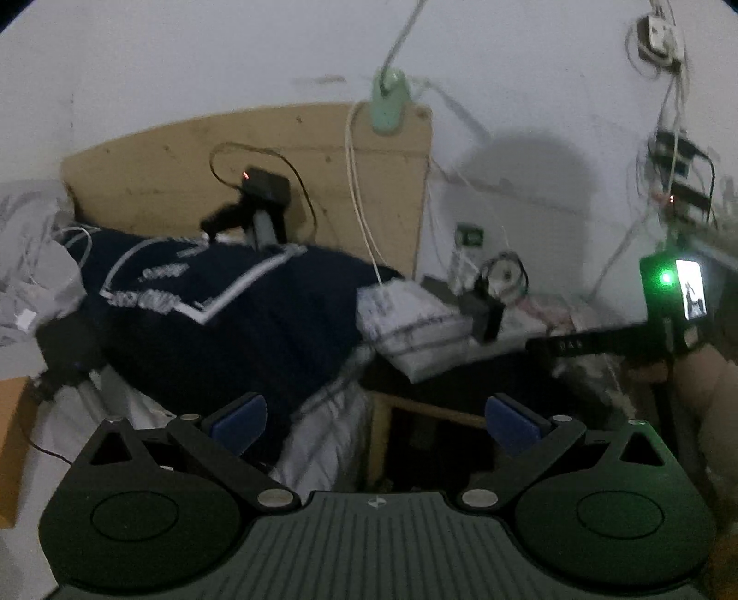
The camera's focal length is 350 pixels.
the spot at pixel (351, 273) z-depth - 522 mm.
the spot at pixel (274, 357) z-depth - 388 mm.
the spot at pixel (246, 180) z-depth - 505 mm.
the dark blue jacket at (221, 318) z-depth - 366 mm.
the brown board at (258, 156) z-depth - 656 mm.
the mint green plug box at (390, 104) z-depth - 535 mm.
